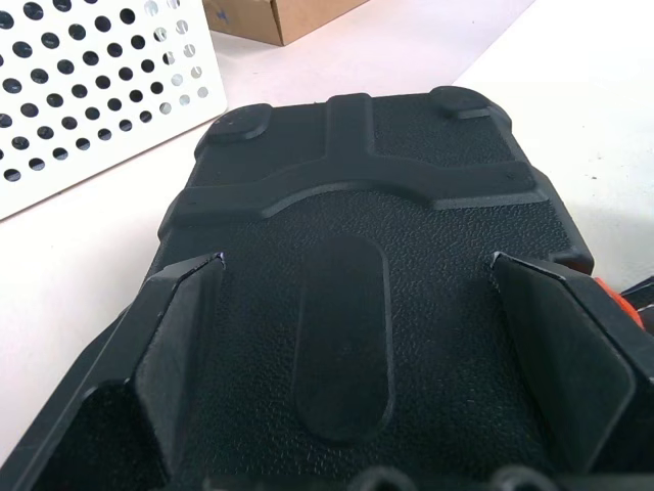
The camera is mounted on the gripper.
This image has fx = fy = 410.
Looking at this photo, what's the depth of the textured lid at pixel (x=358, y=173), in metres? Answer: Looks like 0.125 metres.
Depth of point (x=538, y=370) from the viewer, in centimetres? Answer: I'd estimate 7.9 centimetres.
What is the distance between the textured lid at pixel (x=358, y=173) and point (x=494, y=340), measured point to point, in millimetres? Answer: Straight line: 63 millimetres.
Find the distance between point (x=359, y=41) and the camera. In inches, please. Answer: About 13.9 inches from the camera.
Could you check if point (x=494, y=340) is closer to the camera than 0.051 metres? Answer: No.
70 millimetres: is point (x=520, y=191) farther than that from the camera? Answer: Yes.
